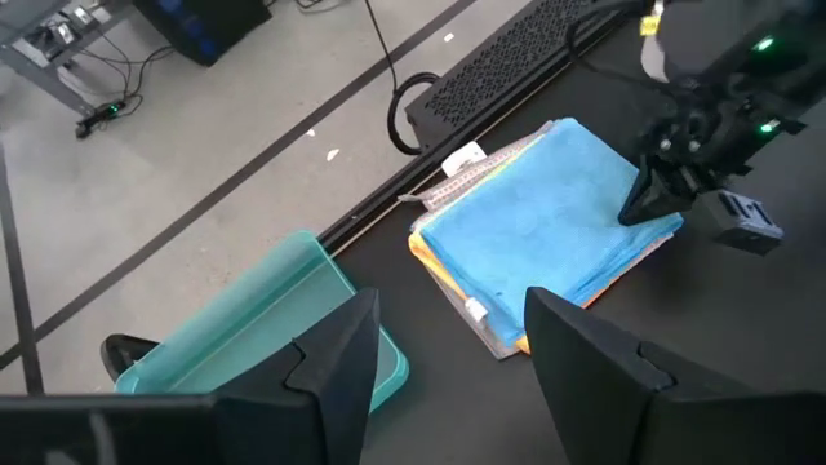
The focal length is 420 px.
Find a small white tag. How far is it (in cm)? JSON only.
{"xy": [469, 154], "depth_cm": 48.8}
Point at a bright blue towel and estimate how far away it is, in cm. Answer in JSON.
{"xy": [532, 233], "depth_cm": 39.6}
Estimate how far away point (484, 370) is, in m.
0.395
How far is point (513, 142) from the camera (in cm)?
49.4
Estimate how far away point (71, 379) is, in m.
1.572
